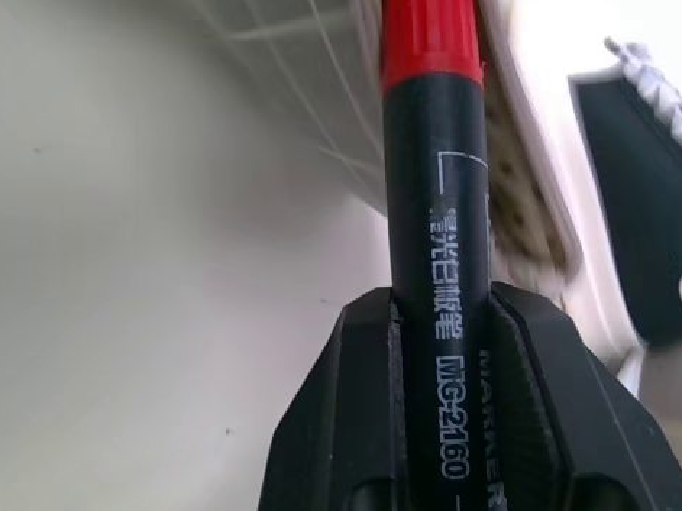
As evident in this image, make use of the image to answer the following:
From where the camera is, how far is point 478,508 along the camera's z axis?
7.5cm

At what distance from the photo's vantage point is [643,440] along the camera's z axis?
0.189 feet

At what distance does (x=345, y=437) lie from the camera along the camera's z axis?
6.0cm

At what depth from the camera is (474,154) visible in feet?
0.284

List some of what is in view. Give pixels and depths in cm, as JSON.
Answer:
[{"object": "red marker", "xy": [430, 204], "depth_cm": 8.4}]

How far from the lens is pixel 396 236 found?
89 millimetres

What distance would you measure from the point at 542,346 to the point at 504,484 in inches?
0.80

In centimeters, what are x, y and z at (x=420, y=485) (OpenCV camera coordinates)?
(1.1, 3.1, 7.7)

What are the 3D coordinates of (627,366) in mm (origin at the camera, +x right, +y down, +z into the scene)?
(191, 74, 367)

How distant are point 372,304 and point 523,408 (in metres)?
0.028

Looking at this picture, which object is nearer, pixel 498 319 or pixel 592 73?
pixel 498 319

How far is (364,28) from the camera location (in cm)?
9.7

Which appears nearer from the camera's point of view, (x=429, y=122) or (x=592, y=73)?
(x=429, y=122)

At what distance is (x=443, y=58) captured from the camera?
0.086 meters

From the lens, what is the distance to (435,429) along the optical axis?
7.7cm

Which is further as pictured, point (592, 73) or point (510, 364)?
point (592, 73)

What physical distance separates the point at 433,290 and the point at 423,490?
0.028m

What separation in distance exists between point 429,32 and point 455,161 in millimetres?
21
